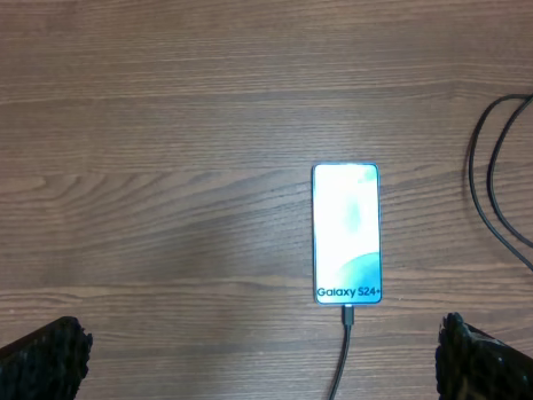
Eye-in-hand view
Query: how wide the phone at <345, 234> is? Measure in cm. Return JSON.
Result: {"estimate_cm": 7.5}
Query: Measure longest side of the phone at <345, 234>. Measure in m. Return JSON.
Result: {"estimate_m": 0.156}
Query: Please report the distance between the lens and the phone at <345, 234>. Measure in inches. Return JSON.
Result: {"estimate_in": 16.3}
